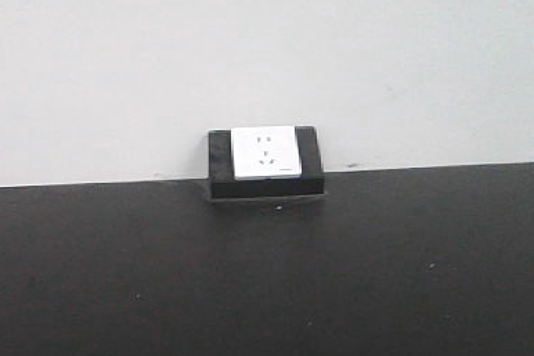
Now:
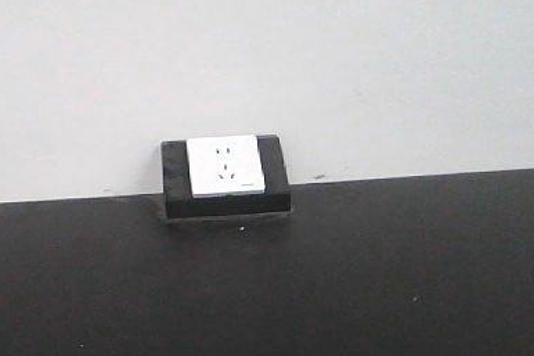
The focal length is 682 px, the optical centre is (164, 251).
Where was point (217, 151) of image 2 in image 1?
[259, 140]
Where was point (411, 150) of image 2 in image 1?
[439, 142]
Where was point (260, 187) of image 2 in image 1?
[297, 172]
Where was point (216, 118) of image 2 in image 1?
[258, 110]
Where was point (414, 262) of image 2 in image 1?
[433, 238]
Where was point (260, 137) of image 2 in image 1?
[298, 128]
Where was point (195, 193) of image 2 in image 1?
[238, 176]
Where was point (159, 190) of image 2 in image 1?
[205, 175]
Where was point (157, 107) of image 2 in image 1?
[204, 100]
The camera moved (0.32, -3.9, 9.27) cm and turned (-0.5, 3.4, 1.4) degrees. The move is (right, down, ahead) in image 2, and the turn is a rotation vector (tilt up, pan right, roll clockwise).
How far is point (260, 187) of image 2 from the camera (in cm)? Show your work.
Same point in image 1: (297, 172)
Lens distortion: small
With the camera's turn undone = (297, 172) rotated by (0.5, -3.4, -1.4) degrees = (254, 164)
Parallax in y = 164 - 187 = -23 px
Pixels from centre = 164 - 251 = -87 px
Depth = (focal length * move down - pixels from centre * move ahead) / parallax = (682 * (-3.9) - (-87) * 9.27) / (-23) = (-2659.8 - (-806.49)) / (-23) = -1853.31 / (-23) = 80.6 cm
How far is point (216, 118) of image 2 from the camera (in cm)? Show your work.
Same point in image 1: (258, 110)
Lens distortion: small
With the camera's turn undone = (258, 110) rotated by (0.5, -3.4, -1.4) degrees = (214, 103)
Parallax in y = 103 - 118 = -15 px
Pixels from centre = 103 - 251 = -148 px
Depth = (focal length * move down - pixels from centre * move ahead) / parallax = (682 * (-3.9) - (-148) * 9.27) / (-15) = (-2659.8 - (-1371.96)) / (-15) = -1287.84 / (-15) = 85.9 cm
